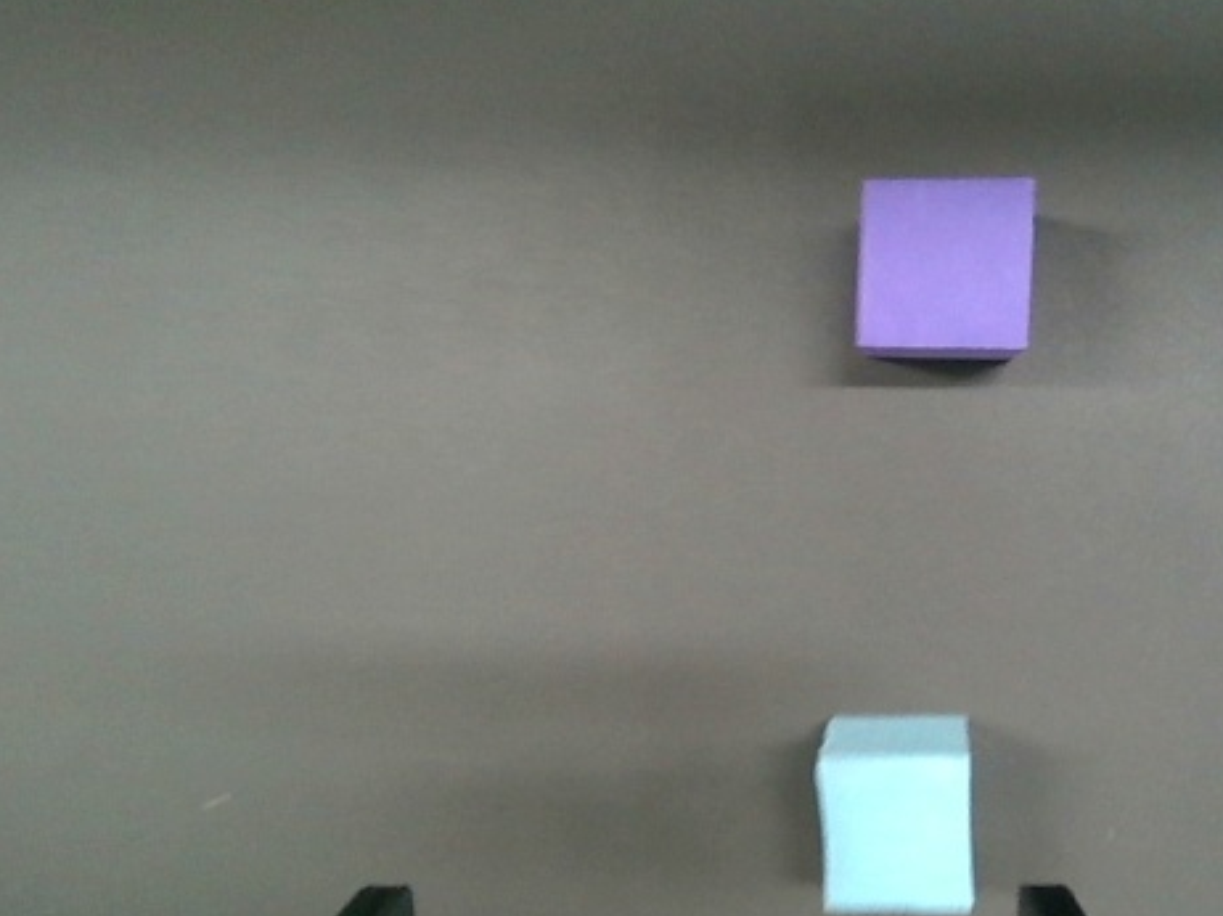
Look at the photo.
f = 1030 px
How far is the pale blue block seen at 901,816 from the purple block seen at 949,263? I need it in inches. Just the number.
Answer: 8.1
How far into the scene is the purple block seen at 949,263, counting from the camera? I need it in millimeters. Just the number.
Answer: 364
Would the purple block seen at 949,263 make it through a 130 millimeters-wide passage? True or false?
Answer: true
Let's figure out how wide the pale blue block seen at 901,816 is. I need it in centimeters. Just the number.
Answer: 5.8
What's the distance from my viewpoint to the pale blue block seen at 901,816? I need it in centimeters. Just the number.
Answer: 38.9
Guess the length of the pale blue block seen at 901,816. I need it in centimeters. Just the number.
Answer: 8.1
